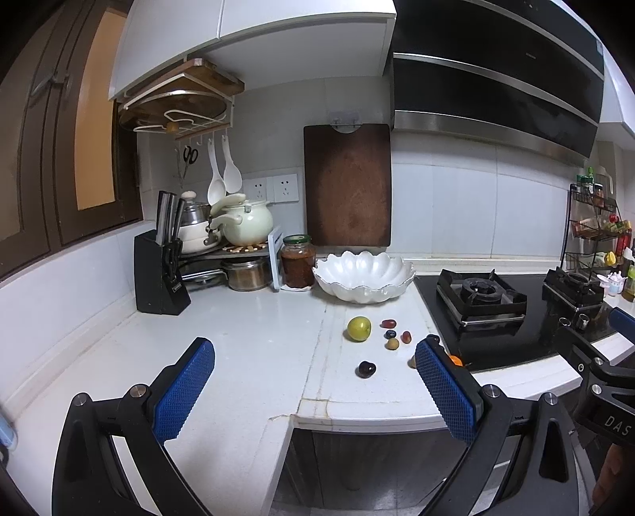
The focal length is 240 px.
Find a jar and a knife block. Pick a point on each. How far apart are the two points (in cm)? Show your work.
Jar: at (298, 251), depth ~ 67.8 cm
Knife block: at (159, 289), depth ~ 55.3 cm
Difference in the image plane ~ 37.9 cm
Depth difference = 67.8 - 55.3 = 12.5 cm
Distance = sqrt(difference in the image plane**2 + depth difference**2) = sqrt(37.9**2 + 12.5**2) = 39.9 cm
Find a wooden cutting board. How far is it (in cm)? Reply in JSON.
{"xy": [347, 169], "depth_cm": 69.2}
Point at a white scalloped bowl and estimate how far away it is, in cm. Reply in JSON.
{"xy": [362, 278], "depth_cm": 74.1}
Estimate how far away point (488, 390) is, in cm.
6.4
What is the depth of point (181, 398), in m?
0.076
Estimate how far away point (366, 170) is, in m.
0.684
